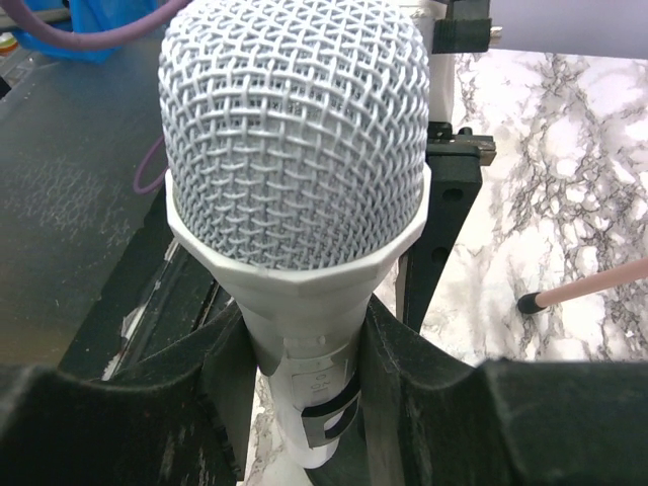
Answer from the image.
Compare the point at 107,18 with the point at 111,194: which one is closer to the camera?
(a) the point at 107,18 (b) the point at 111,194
b
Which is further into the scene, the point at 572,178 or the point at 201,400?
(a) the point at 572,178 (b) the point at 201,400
a
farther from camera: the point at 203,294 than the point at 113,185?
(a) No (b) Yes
a
